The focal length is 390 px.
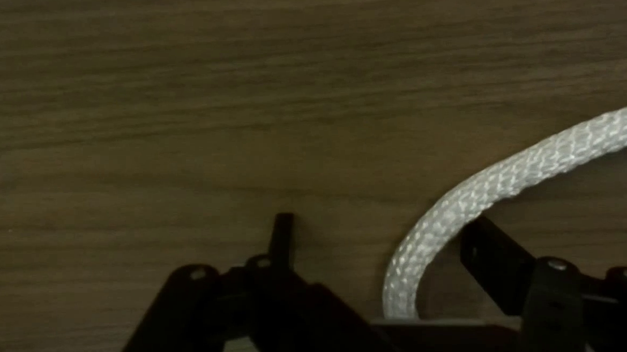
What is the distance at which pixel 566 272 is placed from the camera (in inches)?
4.30

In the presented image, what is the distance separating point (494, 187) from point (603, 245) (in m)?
0.064

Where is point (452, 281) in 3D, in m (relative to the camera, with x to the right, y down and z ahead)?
(0.062, 0.047, 0.176)

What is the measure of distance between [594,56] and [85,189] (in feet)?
0.659

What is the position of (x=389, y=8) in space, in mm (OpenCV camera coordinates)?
(26, -58, 137)

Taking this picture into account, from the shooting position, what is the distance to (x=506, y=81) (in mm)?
146

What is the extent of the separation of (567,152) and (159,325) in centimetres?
14.6

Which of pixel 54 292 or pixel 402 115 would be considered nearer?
pixel 402 115

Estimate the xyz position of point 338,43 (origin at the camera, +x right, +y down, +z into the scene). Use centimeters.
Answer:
(0.9, -4.7, 14.1)

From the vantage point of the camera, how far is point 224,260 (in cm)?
17.2

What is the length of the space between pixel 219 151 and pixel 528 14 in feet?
0.399

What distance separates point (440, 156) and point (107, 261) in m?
0.149

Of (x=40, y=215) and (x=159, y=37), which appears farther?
(x=40, y=215)

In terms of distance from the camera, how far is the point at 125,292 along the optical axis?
0.178 metres

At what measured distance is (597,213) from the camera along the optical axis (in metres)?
0.165

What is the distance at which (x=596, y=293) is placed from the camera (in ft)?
0.355

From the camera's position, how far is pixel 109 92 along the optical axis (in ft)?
0.480

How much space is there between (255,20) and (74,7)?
6.3 cm

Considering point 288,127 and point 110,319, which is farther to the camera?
point 110,319

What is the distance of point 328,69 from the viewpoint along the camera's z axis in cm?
14.4

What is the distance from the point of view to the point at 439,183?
160 millimetres
